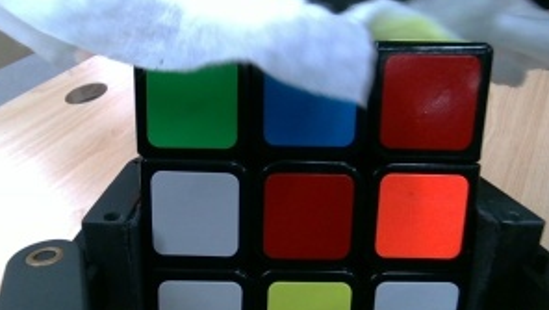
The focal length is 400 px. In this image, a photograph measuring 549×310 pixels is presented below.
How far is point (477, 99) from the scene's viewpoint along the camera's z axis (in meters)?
0.07

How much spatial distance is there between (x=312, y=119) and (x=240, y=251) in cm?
2.9

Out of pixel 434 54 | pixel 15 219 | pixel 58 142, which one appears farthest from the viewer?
pixel 58 142

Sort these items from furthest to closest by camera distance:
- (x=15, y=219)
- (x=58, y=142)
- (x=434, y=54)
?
(x=58, y=142), (x=15, y=219), (x=434, y=54)

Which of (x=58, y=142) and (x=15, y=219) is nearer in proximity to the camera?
(x=15, y=219)

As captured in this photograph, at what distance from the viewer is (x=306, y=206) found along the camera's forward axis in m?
0.08

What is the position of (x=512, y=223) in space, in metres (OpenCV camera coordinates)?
(0.042, 0.012, 0.074)

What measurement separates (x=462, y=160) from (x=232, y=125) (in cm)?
4.3

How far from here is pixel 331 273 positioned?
0.257ft

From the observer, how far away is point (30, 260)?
0.221ft

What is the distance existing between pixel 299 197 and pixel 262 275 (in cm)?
1.7

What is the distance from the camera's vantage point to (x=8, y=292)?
0.191 feet

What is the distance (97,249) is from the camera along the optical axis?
7.2cm

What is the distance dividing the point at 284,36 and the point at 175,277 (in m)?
0.05

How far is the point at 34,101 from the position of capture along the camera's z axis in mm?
453

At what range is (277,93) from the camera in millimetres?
73

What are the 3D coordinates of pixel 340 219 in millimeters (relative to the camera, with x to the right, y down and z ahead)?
(12, 12, 77)

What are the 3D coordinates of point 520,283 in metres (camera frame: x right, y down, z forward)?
(0.045, 0.024, 0.076)

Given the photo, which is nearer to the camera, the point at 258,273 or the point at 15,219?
the point at 258,273

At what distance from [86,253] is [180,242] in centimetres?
1.8

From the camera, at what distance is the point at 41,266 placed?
2.57 inches

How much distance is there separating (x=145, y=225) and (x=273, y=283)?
0.091ft
